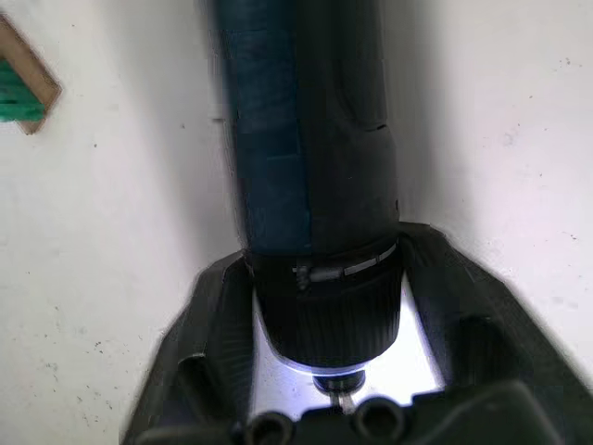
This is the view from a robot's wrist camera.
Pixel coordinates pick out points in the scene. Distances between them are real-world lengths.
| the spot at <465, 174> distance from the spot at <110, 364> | 15.2 centimetres |
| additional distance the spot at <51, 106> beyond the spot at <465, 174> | 2.8 centimetres |
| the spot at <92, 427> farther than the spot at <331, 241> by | 9.2 centimetres |
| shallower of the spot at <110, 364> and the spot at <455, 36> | the spot at <455, 36> |
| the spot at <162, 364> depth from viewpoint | 6.3 centimetres |
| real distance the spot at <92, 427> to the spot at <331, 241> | 16.5 centimetres |
